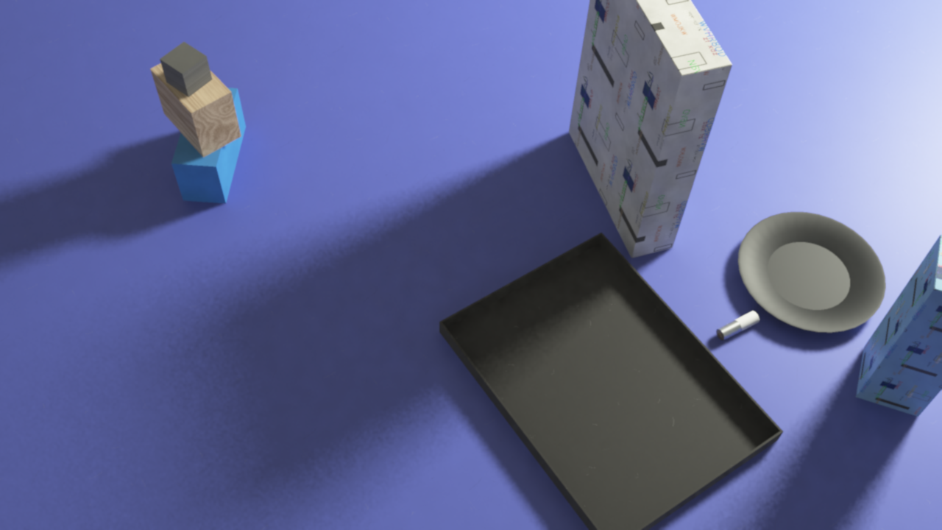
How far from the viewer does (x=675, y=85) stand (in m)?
0.98

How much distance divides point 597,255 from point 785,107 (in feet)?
1.20

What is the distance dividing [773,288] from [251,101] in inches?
27.30

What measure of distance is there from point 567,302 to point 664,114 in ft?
0.84

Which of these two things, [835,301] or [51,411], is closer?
[51,411]

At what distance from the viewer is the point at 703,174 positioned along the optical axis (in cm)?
128.7

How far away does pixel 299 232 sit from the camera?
1.22m

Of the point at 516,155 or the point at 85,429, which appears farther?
the point at 516,155

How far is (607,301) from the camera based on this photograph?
3.839 feet

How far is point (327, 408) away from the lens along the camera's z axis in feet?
3.56

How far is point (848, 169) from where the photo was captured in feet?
4.26

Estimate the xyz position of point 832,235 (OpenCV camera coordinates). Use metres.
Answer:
(0.431, -0.035, 1.224)

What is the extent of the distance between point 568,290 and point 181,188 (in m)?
0.47

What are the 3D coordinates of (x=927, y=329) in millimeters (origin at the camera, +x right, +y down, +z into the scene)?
(438, 62, 985)

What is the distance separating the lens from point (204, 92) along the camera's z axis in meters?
1.15

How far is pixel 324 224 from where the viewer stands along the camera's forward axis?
4.014 ft

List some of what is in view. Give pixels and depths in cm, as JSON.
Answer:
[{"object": "battery", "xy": [737, 325], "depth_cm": 114.4}]

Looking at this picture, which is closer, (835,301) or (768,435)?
(768,435)
